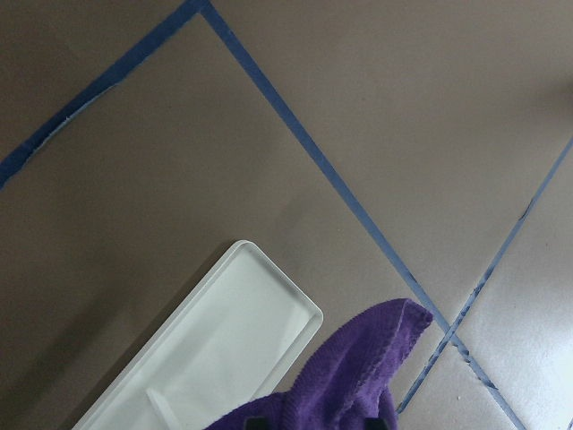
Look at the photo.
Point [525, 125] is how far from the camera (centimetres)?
Around 47.5 centimetres
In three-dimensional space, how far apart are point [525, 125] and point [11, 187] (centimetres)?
Around 49.9 centimetres
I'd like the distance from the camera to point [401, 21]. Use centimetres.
Around 35.6 centimetres
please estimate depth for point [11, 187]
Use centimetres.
Around 22.8 centimetres
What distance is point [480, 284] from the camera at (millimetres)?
Around 473 millimetres
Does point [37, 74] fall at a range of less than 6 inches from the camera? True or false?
False
